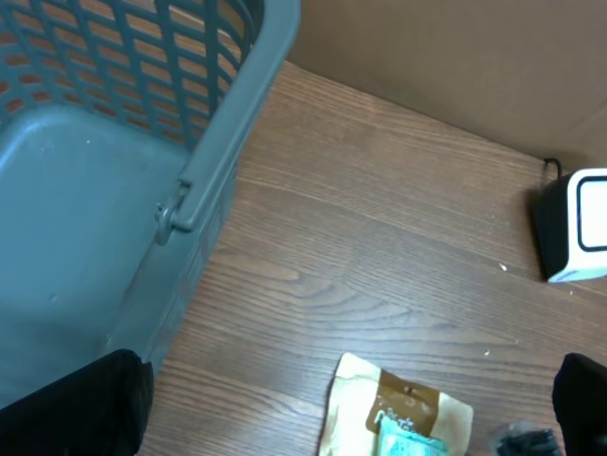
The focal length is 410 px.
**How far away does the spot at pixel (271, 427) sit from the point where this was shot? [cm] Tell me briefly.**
Looking through the camera, the spot at pixel (271, 427) is about 40.4 centimeters away.

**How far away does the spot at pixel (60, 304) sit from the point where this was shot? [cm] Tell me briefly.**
Looking through the camera, the spot at pixel (60, 304) is about 40.6 centimeters away.

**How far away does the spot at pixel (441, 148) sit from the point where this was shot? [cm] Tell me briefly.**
Looking through the camera, the spot at pixel (441, 148) is about 52.1 centimeters away.

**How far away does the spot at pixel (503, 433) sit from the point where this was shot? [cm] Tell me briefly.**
Looking through the camera, the spot at pixel (503, 433) is about 31.2 centimeters away.

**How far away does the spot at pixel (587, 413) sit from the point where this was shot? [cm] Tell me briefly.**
Looking through the camera, the spot at pixel (587, 413) is about 7.4 centimeters away.

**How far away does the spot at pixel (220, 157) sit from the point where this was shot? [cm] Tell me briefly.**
Looking through the camera, the spot at pixel (220, 157) is about 18.4 centimeters away.

